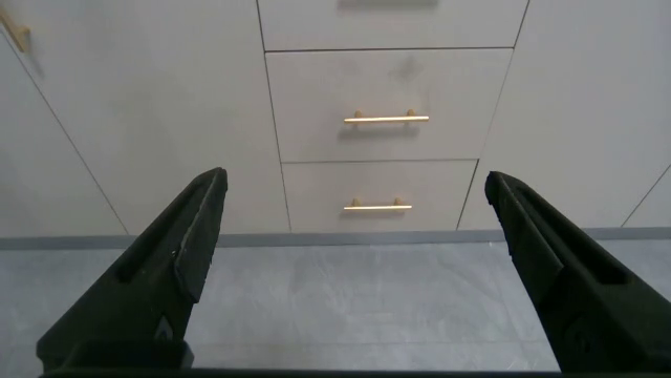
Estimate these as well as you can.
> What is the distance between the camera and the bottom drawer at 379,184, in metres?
0.685 metres
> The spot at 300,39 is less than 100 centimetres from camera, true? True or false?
true
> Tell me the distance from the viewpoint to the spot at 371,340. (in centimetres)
71.7 centimetres
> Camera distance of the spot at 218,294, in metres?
0.798 metres
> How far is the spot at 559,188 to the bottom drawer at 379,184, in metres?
0.368 metres
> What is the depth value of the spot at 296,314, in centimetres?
75.9 centimetres
